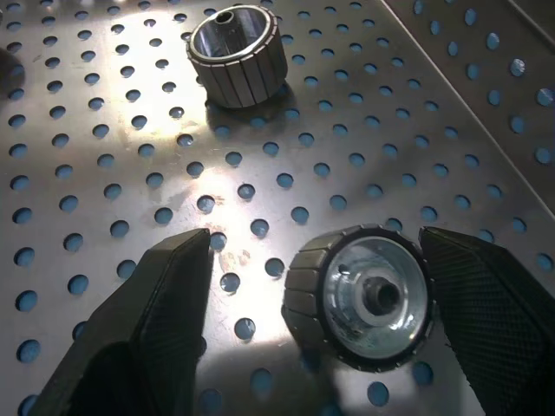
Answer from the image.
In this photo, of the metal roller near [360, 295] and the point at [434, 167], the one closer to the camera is the metal roller near [360, 295].
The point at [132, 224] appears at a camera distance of 5 inches.
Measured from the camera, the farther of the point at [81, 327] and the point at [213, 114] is the point at [213, 114].
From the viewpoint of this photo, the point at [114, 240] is 4 inches away.
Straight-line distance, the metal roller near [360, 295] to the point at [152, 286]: 2 inches.
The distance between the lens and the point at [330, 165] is 5 inches.
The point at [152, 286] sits 3 inches from the camera.
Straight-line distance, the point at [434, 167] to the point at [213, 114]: 4 inches.
